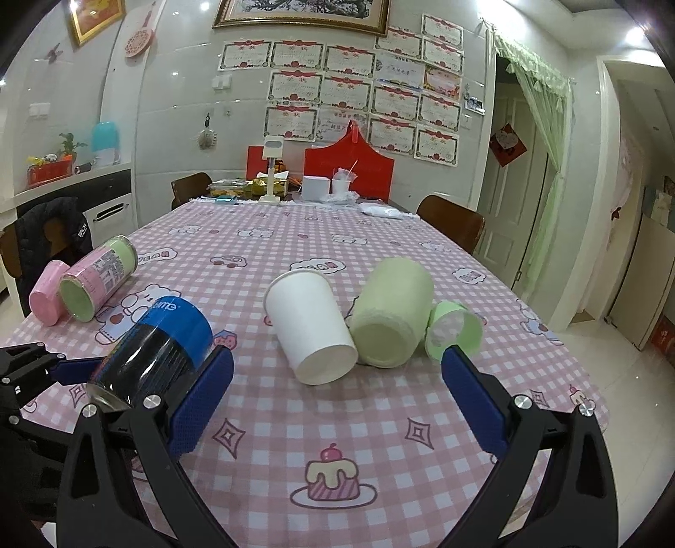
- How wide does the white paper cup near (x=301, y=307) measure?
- approx. 0.058 metres
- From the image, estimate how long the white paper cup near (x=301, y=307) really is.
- approx. 0.106 metres
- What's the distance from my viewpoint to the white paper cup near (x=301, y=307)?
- approx. 0.214 metres
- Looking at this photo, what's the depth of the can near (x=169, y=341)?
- approx. 0.148 metres
